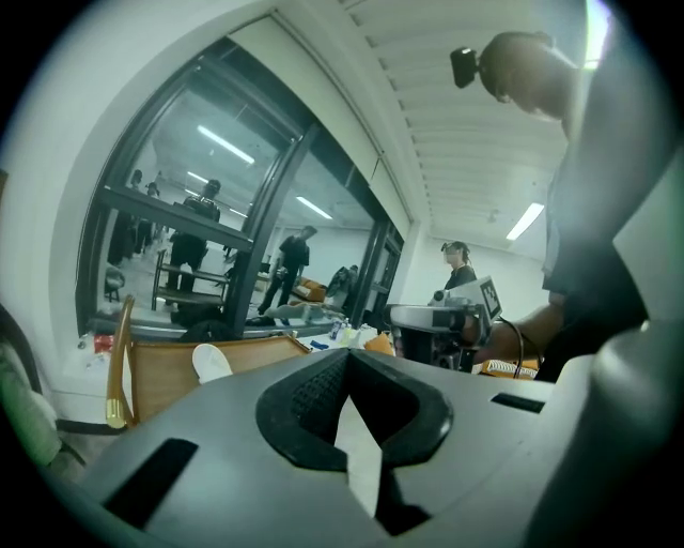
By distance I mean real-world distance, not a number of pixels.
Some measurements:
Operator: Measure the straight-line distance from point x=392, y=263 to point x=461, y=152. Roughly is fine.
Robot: I get 2.1 meters.
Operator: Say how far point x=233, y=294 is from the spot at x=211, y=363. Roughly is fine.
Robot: My estimate is 0.6 meters.
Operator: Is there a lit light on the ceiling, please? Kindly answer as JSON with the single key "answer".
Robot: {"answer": "yes"}
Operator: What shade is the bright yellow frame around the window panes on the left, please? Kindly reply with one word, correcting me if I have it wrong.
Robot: Dark
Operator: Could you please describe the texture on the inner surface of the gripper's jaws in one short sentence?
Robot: The inner surface has a fine grid-like texture.
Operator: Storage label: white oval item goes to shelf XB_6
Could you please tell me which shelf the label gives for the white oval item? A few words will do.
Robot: Shelf XB_6
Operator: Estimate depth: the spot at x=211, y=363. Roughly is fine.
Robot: The camera is 0.4 meters from the spot at x=211, y=363.
